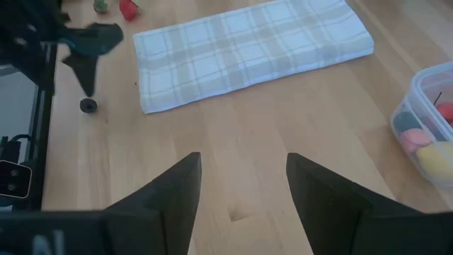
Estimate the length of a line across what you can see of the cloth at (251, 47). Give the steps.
Real span ~ 35.6 cm
Opposite edges: (139, 74), (360, 21)
Span in pixels = sqrt((360 - 139)**2 + (74 - 21)**2) = 227 px
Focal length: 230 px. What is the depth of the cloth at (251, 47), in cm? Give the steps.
Distance = focal length * real span / span in pixels = 230 * 35.6 / 227 = 36.1 cm
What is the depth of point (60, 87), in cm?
39.3
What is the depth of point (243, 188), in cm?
28.3
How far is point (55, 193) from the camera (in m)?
0.306
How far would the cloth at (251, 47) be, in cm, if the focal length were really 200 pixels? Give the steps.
Distance = focal length * real span / span in pixels = 200 * 35.6 / 227 = 31.4 cm
